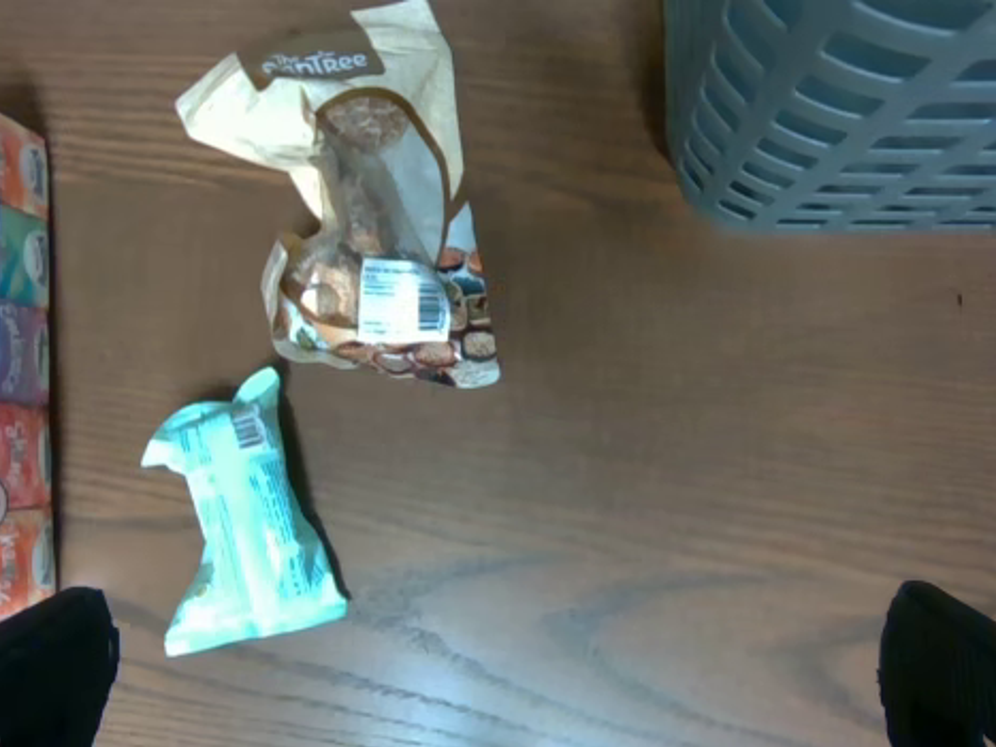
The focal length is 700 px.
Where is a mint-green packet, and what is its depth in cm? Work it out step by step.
Position in the image: (263, 594)
Edges: (190, 407), (258, 636)
Apparent size = sqrt((258 - 190)^2 + (636 - 407)^2) = 239 px
True size: about 11.7 cm
Distance = focal length * true size / apparent size = 700 * 11.7 / 239 = 34.3 cm
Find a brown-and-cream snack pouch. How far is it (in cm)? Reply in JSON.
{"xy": [325, 103], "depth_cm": 33.5}
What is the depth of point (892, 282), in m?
0.347
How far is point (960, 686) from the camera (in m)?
0.078
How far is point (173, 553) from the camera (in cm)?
36.7
